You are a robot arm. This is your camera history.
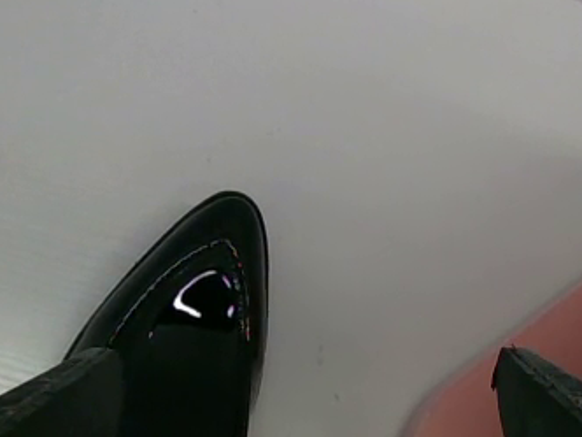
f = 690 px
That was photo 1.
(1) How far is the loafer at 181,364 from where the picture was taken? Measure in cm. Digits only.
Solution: 30
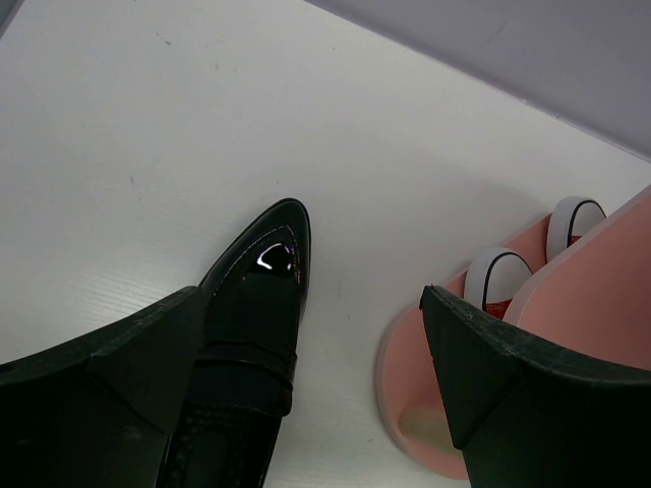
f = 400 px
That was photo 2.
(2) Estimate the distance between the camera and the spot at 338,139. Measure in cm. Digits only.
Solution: 44
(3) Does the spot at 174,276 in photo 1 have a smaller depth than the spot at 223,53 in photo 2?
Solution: Yes
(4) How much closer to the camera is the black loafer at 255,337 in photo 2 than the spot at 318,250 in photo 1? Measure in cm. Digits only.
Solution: 12
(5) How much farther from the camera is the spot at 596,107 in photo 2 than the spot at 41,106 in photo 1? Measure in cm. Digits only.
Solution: 16
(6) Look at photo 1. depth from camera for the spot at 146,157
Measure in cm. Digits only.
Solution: 40
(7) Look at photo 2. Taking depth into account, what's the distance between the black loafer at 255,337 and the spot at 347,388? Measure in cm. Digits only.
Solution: 13
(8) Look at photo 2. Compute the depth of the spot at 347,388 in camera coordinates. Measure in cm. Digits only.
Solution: 38
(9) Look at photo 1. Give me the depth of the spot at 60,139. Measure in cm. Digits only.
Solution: 38
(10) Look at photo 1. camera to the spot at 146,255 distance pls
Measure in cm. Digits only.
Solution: 35
